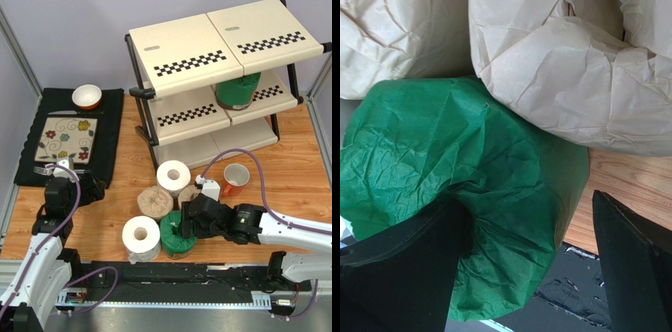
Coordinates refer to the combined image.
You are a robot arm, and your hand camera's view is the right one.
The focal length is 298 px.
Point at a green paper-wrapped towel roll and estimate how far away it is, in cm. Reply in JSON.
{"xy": [446, 152], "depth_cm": 10.6}
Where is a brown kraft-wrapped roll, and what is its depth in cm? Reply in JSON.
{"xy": [653, 90], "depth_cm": 8.7}
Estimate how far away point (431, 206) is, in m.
0.115
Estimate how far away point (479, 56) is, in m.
0.103
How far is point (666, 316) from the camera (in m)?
0.067
